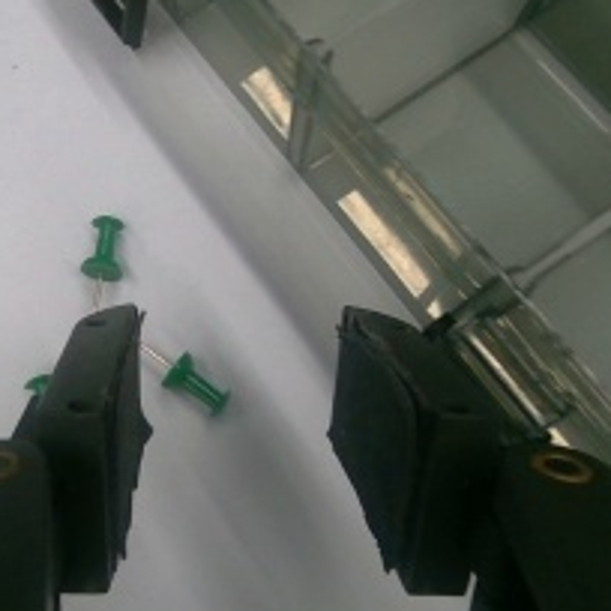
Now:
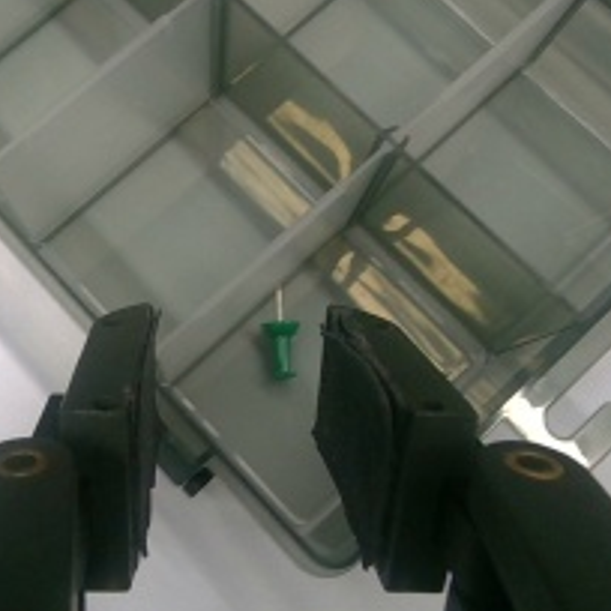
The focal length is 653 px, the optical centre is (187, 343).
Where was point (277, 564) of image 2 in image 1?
hidden
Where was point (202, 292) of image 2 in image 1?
[488, 240]
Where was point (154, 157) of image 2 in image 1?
[441, 86]
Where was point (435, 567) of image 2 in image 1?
on the gripper
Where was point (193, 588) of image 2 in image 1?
hidden
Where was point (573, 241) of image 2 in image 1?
out of view
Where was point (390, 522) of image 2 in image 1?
on the gripper
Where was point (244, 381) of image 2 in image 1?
hidden
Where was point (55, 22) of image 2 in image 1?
out of view
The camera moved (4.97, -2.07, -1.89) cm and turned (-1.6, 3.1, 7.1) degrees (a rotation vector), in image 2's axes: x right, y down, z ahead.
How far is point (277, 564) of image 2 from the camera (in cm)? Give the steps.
Same point in image 1: hidden, so can't triangulate
Depth ≈ 14.9 cm
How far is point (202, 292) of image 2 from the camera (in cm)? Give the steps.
Same point in image 1: (488, 240)
Lens distortion: small
With the camera's turn undone = (488, 240) rotated by (1.6, -3.1, -7.1) degrees = (432, 190)
Disparity in x = 432 − 202 = 230 px
Pixels from centre = 432 − 187 = 245 px
Depth = (focal length × move right − pixels from centre × move ahead) / disparity = (653 × 4.97 − 245 × (-1.89)) / 230 = (3245.41 − (-463.05)) / 230 = 3708.46 / 230 = 16.1 cm
